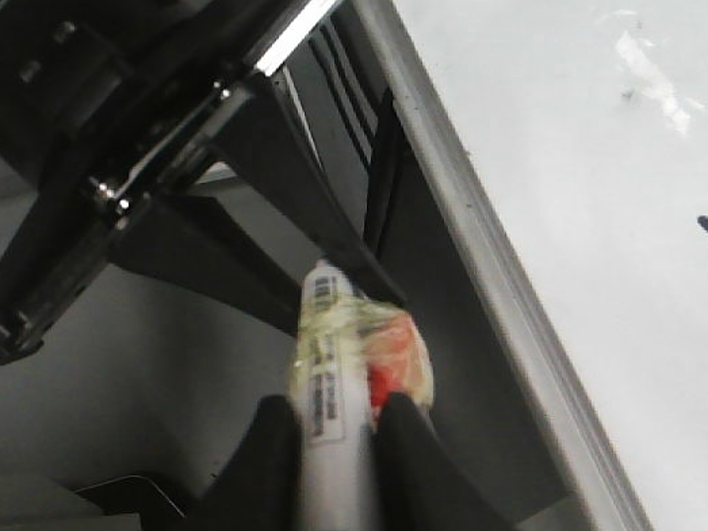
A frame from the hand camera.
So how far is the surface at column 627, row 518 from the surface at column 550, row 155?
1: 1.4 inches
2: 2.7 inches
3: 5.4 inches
3
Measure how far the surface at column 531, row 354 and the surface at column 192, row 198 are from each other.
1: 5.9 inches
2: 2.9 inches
1
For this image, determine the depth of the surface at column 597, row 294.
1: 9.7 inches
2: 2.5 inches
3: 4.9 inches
1
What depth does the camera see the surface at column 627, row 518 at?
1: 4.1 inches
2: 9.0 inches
2
